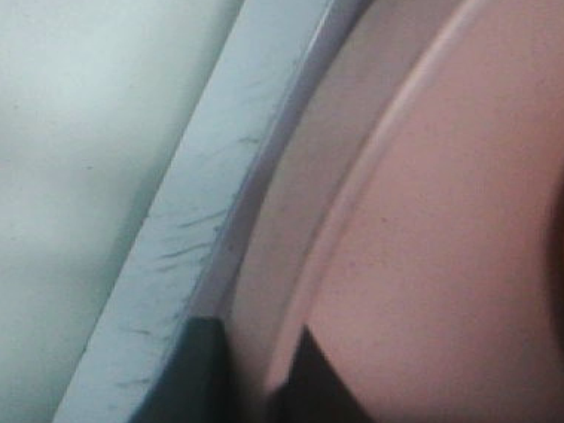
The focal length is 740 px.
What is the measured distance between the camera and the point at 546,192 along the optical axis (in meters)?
0.137

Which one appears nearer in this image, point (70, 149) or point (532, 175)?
point (532, 175)

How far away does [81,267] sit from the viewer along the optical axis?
0.613ft

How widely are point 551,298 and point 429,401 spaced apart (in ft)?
0.104

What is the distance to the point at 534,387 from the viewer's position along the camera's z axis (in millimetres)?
149

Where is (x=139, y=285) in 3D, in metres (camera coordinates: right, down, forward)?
(-0.031, 0.016, 0.160)

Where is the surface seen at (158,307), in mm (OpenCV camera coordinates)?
(-26, 20, 153)

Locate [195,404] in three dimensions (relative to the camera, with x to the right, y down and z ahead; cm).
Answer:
(-1.0, 2.3, 8.9)

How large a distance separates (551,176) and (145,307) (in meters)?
0.084

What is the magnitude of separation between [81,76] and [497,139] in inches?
3.79

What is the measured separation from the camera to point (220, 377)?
99 millimetres

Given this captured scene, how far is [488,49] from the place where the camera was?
115mm

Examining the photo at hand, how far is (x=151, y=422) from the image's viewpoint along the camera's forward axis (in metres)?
0.085

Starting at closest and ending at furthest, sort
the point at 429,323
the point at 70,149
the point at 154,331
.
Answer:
the point at 429,323
the point at 154,331
the point at 70,149

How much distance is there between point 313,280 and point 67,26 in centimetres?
10.8

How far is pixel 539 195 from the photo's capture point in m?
0.136

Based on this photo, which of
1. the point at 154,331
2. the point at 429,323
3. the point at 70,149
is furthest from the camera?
the point at 70,149

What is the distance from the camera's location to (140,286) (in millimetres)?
159

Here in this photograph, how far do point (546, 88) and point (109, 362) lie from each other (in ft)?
0.337

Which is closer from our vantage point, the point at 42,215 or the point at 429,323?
the point at 429,323

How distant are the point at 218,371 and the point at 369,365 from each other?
36 millimetres

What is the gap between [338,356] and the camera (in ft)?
0.401
